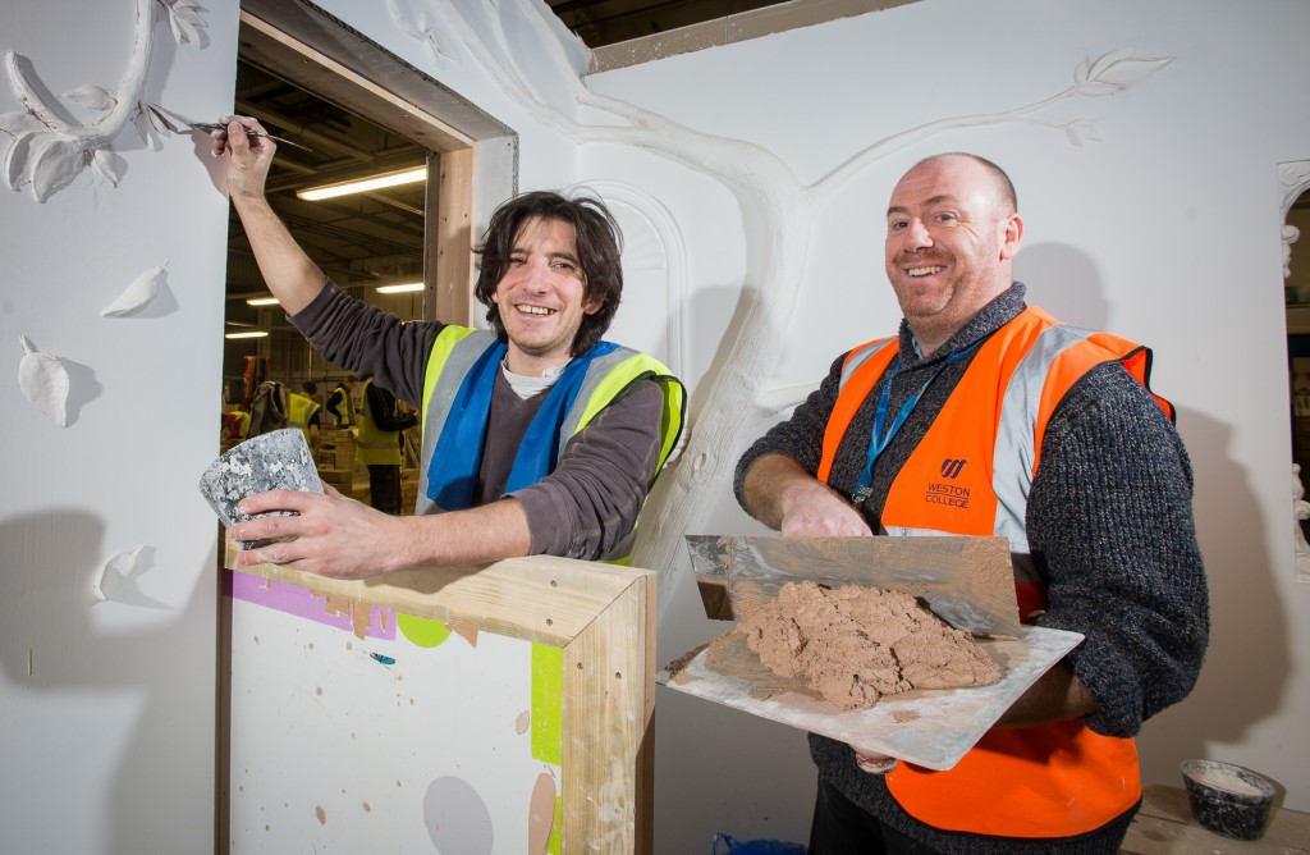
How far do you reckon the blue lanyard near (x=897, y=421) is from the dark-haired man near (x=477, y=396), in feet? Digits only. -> 2.2
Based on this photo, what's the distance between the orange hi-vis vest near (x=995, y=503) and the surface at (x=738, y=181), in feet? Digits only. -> 4.2
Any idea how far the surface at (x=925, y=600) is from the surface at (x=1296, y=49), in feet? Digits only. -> 4.7
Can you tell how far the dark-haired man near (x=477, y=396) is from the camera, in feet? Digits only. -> 4.4
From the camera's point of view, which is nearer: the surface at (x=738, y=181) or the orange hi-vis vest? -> orange hi-vis vest
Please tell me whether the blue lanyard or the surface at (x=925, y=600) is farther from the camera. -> blue lanyard
